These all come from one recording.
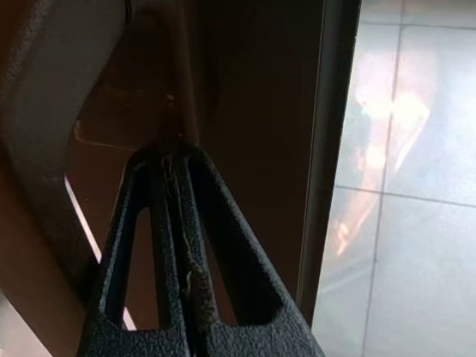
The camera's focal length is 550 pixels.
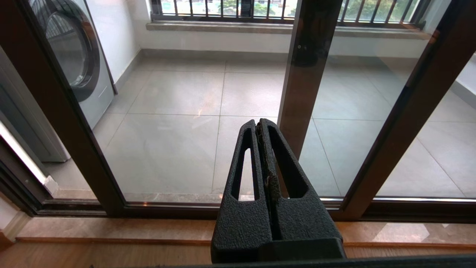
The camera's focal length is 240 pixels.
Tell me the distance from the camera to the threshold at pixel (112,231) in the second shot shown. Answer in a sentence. The threshold at pixel (112,231) in the second shot shown sits about 901 millimeters away.
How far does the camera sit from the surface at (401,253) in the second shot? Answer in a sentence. Its depth is about 935 millimeters.
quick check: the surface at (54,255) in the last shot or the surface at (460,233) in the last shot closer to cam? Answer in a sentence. I'd say the surface at (54,255) in the last shot.
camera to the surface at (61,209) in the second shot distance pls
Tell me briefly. Roughly 965 millimeters from the viewpoint.
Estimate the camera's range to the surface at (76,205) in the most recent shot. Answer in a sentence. The depth is 964 millimeters.
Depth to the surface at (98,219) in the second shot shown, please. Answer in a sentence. Its depth is about 936 millimeters.
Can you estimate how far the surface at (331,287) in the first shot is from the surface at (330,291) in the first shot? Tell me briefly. About 10 millimeters, straight-line.
